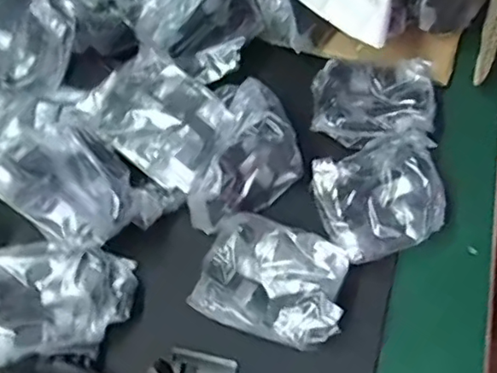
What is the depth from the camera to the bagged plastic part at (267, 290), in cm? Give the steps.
Opposite edges: (202, 263), (343, 312)
Real span parallel to the image plane ~ 7.9 cm
Span in pixels = sqrt((343 - 202)**2 + (312 - 263)**2) = 149 px
Focal length ~ 590 px
Depth = focal length * real span / span in pixels = 590 * 7.9 / 149 = 31.3 cm
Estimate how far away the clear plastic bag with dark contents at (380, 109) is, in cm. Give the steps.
Opposite edges: (312, 102), (436, 102)
Real span parallel to the image plane ~ 7.5 cm
Span in pixels = 436 - 312 = 124 px
Depth = focal length * real span / span in pixels = 590 * 7.5 / 124 = 35.7 cm
